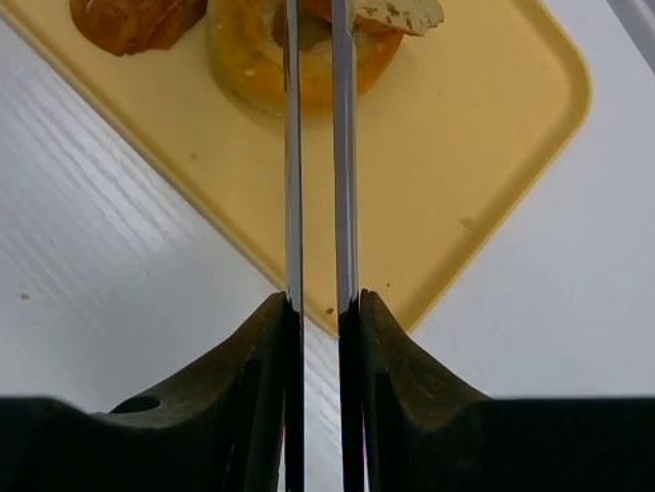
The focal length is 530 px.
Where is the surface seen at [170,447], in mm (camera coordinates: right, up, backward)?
(-15, -19, -51)

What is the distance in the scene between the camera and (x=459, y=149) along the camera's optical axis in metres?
0.286

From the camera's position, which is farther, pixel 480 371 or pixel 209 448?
pixel 480 371

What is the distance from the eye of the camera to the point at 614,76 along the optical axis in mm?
323

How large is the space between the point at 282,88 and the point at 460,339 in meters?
0.161

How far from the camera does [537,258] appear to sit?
0.301 metres

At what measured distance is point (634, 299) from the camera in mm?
322

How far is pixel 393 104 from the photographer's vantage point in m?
0.275

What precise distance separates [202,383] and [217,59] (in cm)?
17.6

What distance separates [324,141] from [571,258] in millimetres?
166

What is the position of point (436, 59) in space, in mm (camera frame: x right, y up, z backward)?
(60, 102, -283)

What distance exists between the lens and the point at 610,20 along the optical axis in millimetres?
324

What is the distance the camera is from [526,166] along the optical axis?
11.73 inches

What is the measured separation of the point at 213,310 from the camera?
0.247 metres

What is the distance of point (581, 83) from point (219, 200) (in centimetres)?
22.5

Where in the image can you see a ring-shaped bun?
(263,23)

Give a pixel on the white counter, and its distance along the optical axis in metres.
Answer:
(76, 230), 0.231 metres

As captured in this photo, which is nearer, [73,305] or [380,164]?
[73,305]

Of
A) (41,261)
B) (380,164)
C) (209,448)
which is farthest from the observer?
(380,164)
